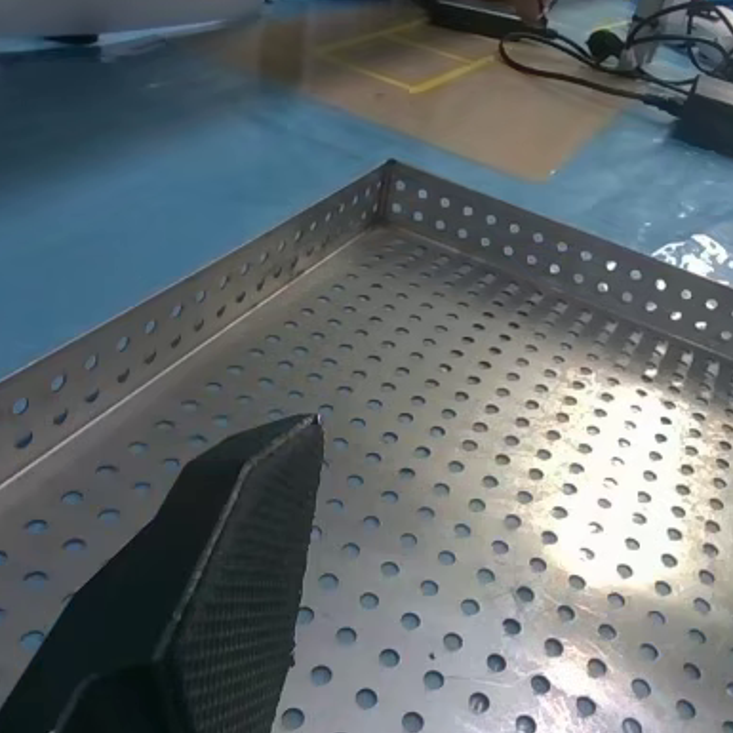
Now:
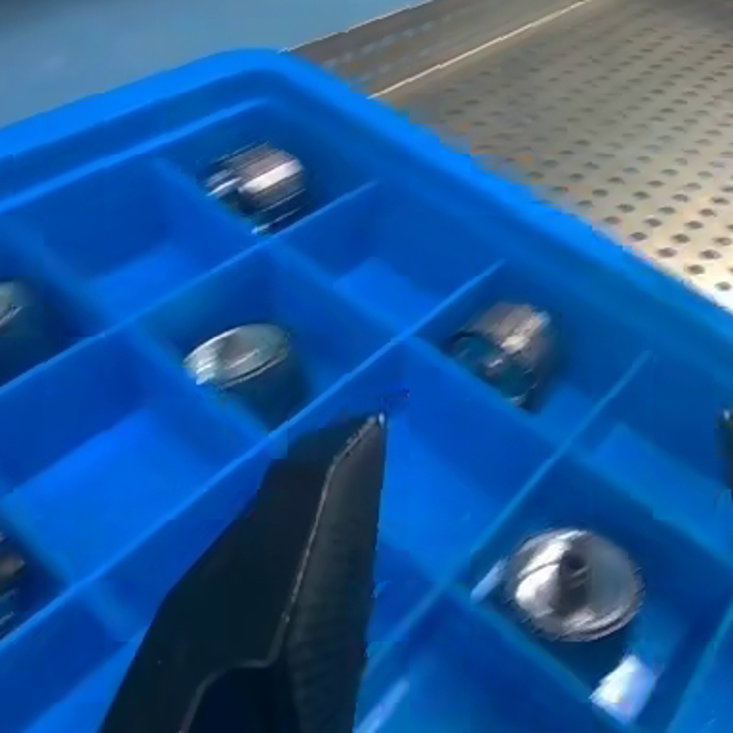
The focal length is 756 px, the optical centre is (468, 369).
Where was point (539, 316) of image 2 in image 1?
out of view
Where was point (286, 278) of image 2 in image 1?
out of view
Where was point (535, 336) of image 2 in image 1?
out of view
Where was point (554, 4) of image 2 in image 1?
[250, 301]
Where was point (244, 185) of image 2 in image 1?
out of view
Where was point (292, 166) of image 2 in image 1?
out of view
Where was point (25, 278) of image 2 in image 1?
out of view
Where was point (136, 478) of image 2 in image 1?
out of view
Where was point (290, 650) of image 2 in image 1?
on the gripper
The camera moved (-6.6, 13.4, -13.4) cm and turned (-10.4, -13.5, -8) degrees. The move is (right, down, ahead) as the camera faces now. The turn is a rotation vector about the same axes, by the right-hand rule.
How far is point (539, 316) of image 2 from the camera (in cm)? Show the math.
Match in image 1: out of view, so can't triangulate
Depth ≈ 24.4 cm
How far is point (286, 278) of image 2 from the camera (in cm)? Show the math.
Match in image 1: out of view, so can't triangulate
Depth ≈ 23.9 cm
